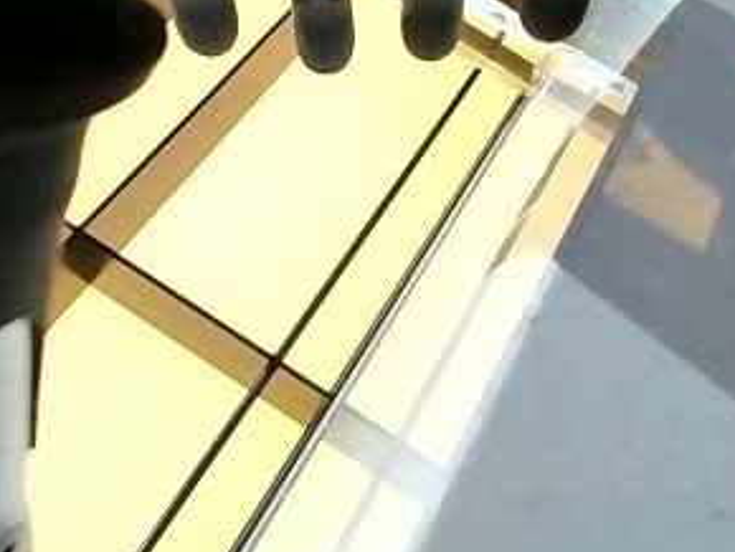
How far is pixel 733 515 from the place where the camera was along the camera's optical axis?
91 millimetres

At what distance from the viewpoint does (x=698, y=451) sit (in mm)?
93

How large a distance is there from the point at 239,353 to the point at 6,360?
30.57 inches

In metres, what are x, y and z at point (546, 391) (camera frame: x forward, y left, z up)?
(0.091, -0.020, -0.013)

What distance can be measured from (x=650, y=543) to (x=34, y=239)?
70 millimetres

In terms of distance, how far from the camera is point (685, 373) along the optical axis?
0.316 ft

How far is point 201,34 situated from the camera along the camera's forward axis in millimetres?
183

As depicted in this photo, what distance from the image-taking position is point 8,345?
66 mm

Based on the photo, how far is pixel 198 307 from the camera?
0.84 meters

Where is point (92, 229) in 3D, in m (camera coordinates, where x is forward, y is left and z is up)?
(0.838, 0.294, 0.050)

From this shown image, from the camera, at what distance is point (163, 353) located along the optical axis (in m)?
0.82

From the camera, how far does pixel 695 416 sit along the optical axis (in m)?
0.10

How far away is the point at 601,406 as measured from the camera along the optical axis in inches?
3.64

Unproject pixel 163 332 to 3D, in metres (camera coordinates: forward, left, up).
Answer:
(0.828, 0.214, -0.060)
